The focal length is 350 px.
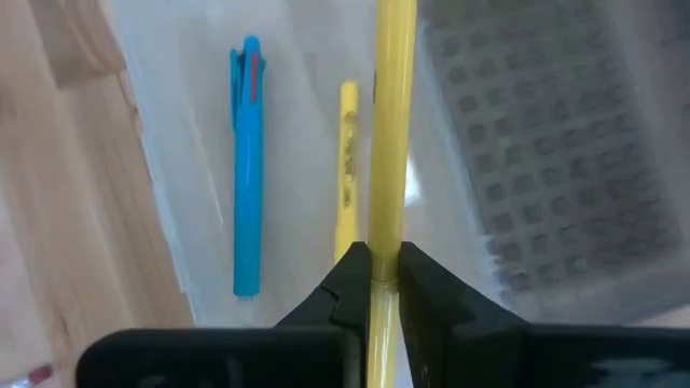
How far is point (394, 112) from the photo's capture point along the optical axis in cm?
8.8

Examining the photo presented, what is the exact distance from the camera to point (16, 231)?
18.4 cm

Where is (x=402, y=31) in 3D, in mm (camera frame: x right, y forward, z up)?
(13, 83, 39)

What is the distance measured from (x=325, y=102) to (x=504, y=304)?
14.8 centimetres

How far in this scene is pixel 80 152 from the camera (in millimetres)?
188

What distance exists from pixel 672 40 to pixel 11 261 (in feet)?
1.22

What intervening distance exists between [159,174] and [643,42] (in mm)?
278

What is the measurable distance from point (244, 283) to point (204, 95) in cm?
10.5

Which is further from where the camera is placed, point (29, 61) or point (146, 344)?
point (29, 61)

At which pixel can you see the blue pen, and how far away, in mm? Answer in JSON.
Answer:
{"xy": [246, 162], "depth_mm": 178}

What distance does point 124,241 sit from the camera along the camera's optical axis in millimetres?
186

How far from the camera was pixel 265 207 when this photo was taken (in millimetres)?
189

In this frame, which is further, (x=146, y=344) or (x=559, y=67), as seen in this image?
(x=559, y=67)

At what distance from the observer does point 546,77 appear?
0.20 metres

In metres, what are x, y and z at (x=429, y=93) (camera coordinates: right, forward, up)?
(0.047, 0.195, 0.058)

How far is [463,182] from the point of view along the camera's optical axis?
193mm

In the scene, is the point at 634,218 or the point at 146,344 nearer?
the point at 146,344

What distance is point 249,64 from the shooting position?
18.0cm

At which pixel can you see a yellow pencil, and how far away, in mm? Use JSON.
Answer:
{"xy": [390, 129], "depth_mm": 90}
